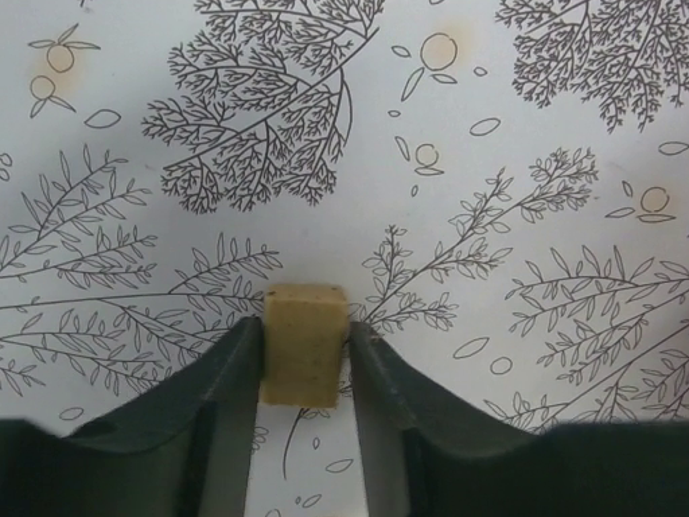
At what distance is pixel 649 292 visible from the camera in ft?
0.513

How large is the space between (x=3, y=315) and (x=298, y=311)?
87 millimetres

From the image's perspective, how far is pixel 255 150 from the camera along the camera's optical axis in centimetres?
13.8

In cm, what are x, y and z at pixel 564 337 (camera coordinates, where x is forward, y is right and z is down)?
(15.9, 6.4, 2.3)

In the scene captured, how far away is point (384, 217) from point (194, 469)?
0.085 metres

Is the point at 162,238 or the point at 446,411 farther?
the point at 162,238

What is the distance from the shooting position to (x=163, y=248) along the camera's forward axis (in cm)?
14.3

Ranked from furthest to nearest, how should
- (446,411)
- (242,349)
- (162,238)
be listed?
1. (162,238)
2. (242,349)
3. (446,411)

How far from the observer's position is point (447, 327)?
0.155m

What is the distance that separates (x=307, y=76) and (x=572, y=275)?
0.092 m

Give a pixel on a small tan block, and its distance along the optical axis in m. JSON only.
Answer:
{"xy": [303, 341], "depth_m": 0.142}

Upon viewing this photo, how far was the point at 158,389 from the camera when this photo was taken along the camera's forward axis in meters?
0.091

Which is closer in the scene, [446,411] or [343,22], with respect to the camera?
[446,411]

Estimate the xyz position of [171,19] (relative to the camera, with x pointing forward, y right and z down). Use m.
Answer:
(0.128, -0.043, -0.059)

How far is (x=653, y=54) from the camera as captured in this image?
13.8 centimetres

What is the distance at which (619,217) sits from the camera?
15.0 cm

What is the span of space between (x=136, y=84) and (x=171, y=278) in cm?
5.2

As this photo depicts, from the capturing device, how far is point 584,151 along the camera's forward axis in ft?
0.472
